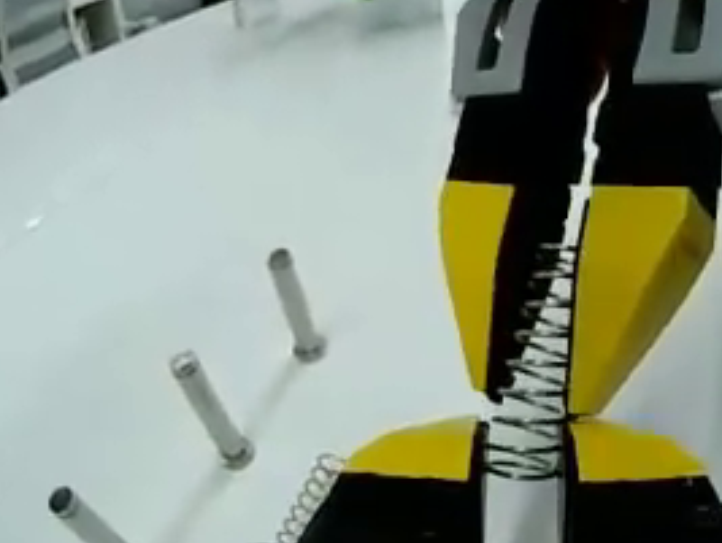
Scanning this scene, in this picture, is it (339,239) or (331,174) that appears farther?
(331,174)

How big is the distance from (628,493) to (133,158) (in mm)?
551

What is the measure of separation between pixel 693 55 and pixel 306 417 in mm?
213

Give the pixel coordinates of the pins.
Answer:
(206,406)

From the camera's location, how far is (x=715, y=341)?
22.8 centimetres

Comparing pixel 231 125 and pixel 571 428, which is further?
pixel 231 125

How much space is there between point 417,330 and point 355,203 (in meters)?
0.14

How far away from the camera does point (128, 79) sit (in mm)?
807

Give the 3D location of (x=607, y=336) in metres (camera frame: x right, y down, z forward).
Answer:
(0.045, 0.013, 0.099)

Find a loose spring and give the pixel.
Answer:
(312, 501)

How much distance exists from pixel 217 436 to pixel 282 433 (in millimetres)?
32

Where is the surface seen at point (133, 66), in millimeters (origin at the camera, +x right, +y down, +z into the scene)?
(-406, -317, 883)

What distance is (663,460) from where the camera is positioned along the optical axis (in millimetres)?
82

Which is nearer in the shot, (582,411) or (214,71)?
(582,411)

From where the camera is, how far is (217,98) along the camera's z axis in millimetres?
640

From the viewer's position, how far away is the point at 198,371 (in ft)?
0.69

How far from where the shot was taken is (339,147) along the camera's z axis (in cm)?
47.3

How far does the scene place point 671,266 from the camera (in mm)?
94

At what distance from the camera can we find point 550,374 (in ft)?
0.38
